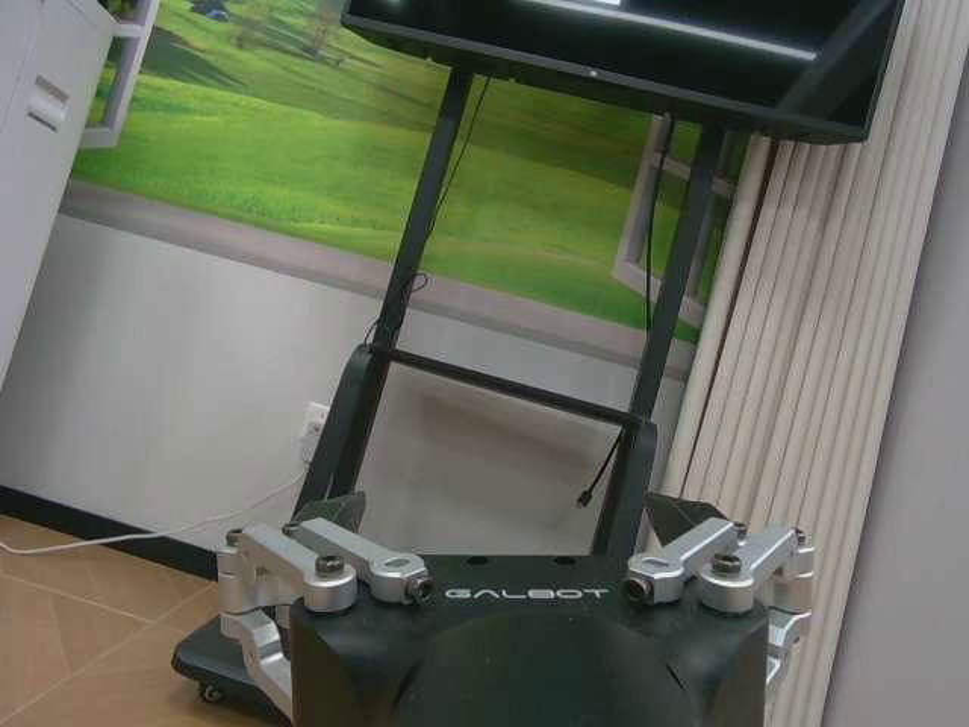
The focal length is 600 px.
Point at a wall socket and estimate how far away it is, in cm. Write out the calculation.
Position in the image: (314, 409)
Endpoints: (302, 458), (320, 403)
Size in pixels = √((320 - 302)² + (458 - 403)²) = 58 px
Physical size ≈ 12.3 cm
Distance = focal length × physical size / size in pixels = 600 × 12.3 / 58 = 127.2 cm
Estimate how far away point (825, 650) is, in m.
1.08
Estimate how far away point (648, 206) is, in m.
1.29
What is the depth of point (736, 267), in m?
1.15
